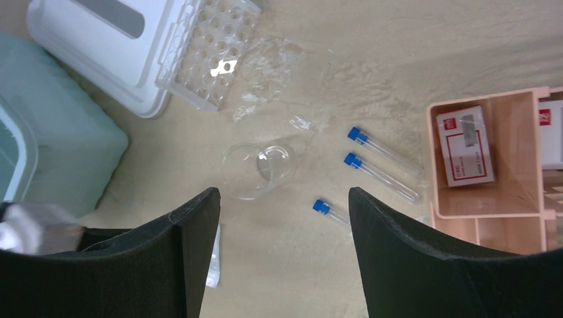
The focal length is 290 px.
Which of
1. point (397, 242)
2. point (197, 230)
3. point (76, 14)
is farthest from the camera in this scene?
point (76, 14)

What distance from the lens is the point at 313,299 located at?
0.35 m

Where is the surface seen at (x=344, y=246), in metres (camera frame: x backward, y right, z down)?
(-0.330, 0.066, 0.094)

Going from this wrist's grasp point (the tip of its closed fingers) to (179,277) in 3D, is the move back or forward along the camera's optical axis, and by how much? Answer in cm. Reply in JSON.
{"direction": "back", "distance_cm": 5.6}

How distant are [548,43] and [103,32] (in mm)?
505

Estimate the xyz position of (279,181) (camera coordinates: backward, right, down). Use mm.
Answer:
(-348, -9, 21)

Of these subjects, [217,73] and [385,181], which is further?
[217,73]

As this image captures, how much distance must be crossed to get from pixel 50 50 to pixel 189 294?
51.6 centimetres

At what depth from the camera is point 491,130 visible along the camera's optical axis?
25.8cm

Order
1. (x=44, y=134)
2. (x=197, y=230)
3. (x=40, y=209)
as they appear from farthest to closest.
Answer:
1. (x=44, y=134)
2. (x=40, y=209)
3. (x=197, y=230)

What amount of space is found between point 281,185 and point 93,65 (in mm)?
325

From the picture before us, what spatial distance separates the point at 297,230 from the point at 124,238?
278 mm

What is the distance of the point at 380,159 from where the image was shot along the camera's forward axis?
303 millimetres

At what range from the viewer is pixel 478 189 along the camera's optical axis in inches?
10.46

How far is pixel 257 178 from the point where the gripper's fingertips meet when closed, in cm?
21.1

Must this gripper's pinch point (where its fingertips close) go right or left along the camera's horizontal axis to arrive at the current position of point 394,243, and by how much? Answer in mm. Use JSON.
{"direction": "right", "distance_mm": 34}

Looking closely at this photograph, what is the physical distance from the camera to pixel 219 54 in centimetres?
35.1

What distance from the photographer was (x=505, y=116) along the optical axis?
0.787ft

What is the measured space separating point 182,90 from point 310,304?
319 millimetres

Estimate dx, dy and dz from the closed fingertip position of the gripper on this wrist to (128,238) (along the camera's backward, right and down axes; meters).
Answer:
(0.067, -0.044, 0.007)

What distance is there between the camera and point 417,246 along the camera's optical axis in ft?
0.24

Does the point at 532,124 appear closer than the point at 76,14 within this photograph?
Yes

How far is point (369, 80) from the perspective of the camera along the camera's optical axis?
11.70 inches

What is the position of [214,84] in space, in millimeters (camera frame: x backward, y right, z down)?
(-359, -90, -99)

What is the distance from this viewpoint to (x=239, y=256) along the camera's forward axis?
38.3 cm

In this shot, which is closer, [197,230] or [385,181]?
[197,230]

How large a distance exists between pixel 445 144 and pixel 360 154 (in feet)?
0.27
